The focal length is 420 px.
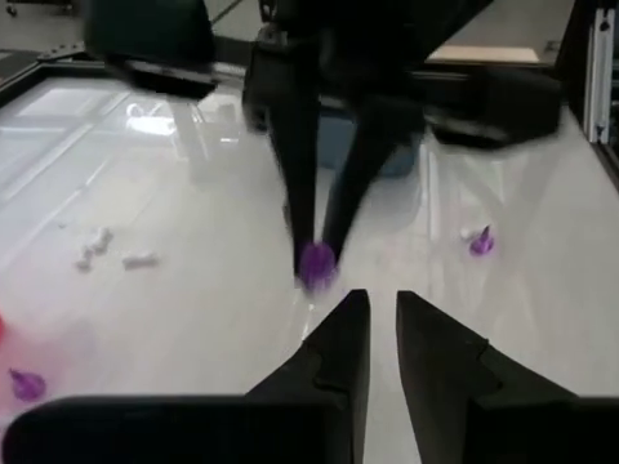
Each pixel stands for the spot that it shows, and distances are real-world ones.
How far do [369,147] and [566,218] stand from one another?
0.892 feet

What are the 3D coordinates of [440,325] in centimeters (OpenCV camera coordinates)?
(2.6, 1.9, 8.1)

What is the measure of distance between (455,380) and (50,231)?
404 mm

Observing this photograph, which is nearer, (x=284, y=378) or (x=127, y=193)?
(x=284, y=378)

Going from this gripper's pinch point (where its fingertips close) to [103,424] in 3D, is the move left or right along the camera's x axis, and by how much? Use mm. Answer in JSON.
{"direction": "left", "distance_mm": 37}

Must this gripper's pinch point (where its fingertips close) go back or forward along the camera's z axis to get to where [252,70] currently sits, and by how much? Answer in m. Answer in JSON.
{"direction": "forward", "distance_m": 0.056}

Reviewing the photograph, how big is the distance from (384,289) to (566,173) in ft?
0.798

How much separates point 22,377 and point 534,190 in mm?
424

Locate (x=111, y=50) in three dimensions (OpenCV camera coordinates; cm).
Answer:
(-6.9, -6.4, 15.3)

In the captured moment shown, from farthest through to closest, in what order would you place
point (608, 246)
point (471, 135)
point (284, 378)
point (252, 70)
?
1. point (608, 246)
2. point (471, 135)
3. point (252, 70)
4. point (284, 378)

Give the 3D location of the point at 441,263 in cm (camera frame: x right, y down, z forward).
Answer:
(10.4, 2.5, 32.1)

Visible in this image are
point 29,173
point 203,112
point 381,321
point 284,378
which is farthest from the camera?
point 203,112

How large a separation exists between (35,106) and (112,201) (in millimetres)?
266

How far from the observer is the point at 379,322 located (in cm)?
28.6

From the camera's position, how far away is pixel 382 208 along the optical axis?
37.5 centimetres

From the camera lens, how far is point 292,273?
324 mm

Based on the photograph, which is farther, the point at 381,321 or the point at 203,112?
the point at 203,112

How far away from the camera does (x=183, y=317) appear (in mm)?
302

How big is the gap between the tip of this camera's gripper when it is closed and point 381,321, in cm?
18.5

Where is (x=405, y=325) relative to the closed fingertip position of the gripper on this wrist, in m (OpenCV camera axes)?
(0.001, 0.000, -0.021)

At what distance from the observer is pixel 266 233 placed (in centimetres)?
36.0

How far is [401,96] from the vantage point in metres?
0.171

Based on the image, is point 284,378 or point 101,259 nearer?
point 284,378

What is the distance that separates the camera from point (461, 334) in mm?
77

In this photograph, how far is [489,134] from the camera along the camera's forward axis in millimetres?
186

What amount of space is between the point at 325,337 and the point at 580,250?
32.8cm

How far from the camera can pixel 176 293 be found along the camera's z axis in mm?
319
